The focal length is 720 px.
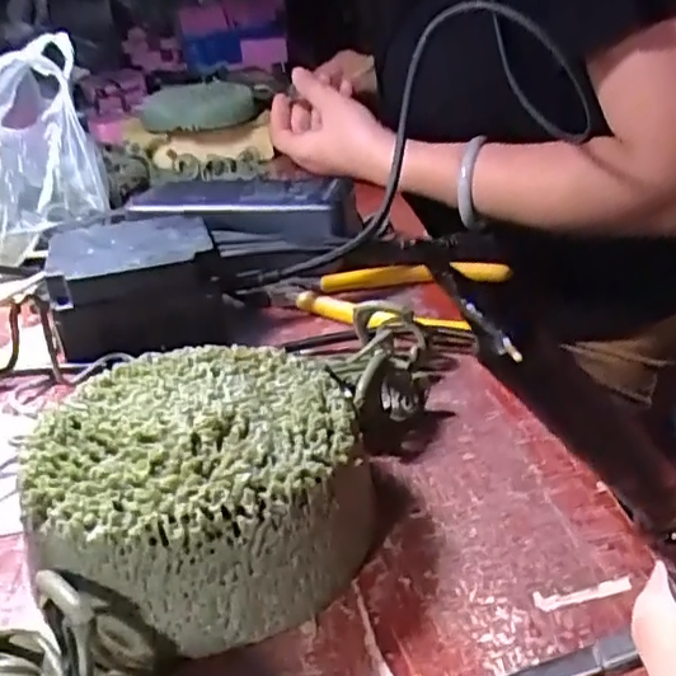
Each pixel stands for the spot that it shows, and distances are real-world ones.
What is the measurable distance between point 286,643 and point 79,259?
0.22m

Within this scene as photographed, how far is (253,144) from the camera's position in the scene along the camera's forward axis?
0.68 m

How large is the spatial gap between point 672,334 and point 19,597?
585 millimetres

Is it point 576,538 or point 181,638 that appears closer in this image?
point 181,638

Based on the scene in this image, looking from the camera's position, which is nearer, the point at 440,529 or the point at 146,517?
the point at 146,517

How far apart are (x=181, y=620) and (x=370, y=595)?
55mm

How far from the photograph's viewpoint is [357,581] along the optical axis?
21.7 cm

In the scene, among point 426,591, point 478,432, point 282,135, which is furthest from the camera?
point 282,135

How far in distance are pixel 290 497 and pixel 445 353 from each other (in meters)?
0.16

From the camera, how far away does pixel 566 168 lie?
0.52 m

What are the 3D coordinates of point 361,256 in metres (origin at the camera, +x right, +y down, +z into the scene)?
(0.013, -0.045, 0.396)

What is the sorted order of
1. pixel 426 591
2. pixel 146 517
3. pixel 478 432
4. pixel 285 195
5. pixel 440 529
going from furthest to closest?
pixel 285 195
pixel 478 432
pixel 440 529
pixel 426 591
pixel 146 517

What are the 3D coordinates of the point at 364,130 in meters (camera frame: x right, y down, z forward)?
(0.021, -0.165, 0.572)

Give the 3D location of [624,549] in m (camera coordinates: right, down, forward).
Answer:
(0.087, 0.065, 0.220)

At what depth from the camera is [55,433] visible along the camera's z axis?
22.1cm

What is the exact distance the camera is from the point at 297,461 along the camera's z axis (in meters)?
0.20

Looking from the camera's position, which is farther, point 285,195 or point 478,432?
point 285,195

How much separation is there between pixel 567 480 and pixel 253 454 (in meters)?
0.11

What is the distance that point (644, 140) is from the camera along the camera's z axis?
472mm

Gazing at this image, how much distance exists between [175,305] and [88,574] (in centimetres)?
16.9

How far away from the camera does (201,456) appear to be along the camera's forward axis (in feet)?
0.67

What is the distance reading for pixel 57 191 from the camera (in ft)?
1.55

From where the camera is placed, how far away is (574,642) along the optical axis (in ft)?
0.63
